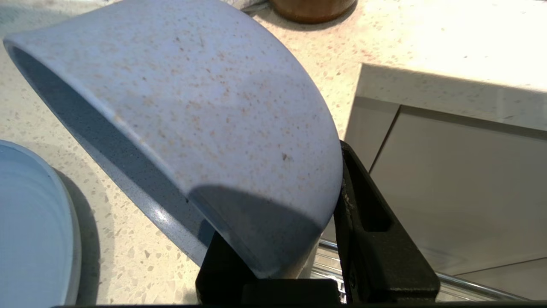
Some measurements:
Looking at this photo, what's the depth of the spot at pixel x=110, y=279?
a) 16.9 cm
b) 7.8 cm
a)
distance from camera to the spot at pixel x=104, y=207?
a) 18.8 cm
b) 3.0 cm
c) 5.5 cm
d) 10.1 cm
a)
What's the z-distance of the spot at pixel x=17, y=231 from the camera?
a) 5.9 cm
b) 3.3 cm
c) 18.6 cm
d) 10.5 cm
c)
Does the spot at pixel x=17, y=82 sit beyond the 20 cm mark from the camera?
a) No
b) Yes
b)
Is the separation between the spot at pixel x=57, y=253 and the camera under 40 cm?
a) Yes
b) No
a)
